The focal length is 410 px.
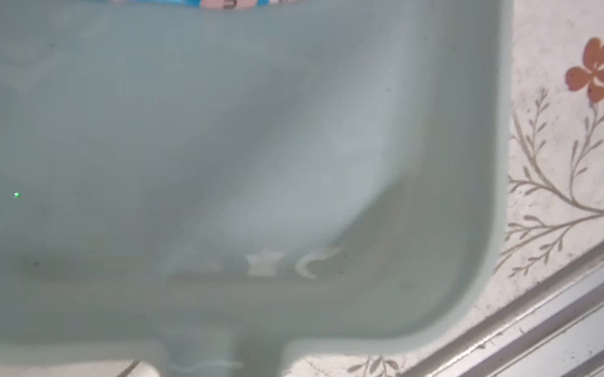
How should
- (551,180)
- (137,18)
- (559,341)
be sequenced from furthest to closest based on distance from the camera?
(559,341) > (551,180) > (137,18)

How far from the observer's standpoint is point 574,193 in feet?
0.537

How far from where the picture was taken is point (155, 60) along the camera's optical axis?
0.092 meters

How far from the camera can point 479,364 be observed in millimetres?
171

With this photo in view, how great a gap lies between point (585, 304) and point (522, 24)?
103mm

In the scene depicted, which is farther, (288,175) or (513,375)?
(513,375)

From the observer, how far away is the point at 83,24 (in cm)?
8.6

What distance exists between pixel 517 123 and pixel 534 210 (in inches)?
1.18

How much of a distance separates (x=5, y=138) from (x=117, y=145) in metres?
0.023

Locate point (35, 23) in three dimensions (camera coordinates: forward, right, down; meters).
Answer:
(0.081, -0.055, -0.033)

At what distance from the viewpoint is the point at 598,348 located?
0.620ft

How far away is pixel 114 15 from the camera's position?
88 mm

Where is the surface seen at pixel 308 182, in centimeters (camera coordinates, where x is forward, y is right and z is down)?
(10.5, 0.0, -0.1)

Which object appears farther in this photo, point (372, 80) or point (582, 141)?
point (582, 141)

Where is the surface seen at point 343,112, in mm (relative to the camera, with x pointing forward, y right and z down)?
(108, 8, -17)

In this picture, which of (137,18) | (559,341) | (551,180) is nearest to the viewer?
(137,18)

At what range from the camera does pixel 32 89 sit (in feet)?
0.266

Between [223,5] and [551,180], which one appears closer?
[223,5]

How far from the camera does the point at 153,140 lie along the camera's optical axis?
92 millimetres

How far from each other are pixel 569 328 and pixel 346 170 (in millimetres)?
129

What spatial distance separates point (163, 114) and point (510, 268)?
0.132 m

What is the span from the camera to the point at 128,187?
0.090m
